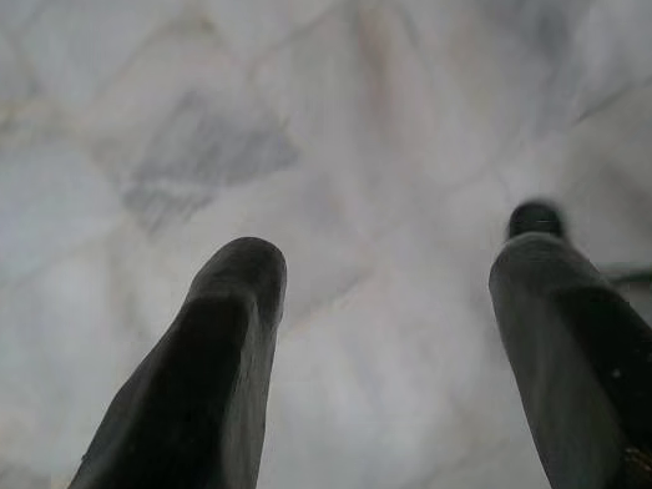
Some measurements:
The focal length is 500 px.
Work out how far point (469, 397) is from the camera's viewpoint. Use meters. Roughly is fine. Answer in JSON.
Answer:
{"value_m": 0.63}
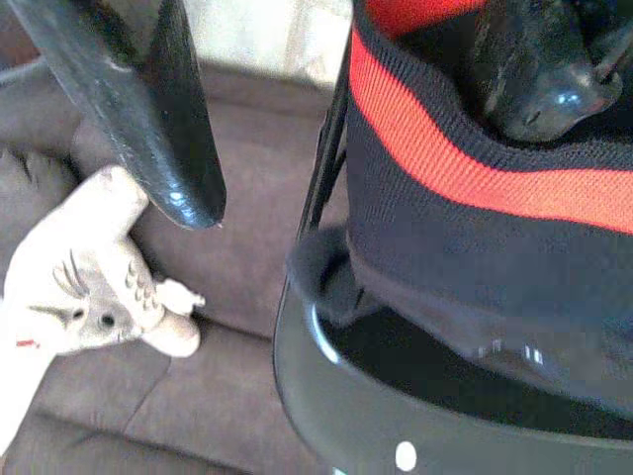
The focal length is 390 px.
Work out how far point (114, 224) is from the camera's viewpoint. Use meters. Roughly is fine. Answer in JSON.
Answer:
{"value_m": 0.59}
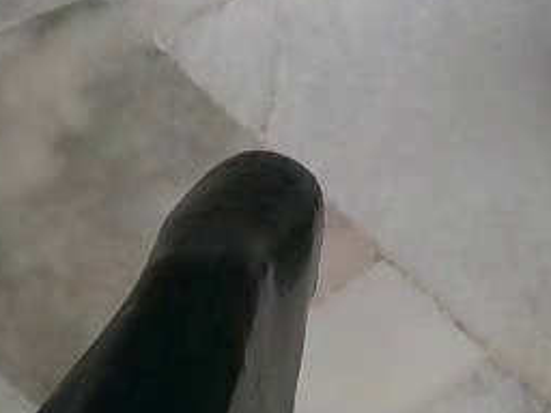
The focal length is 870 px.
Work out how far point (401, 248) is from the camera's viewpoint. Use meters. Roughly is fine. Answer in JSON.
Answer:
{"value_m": 0.64}
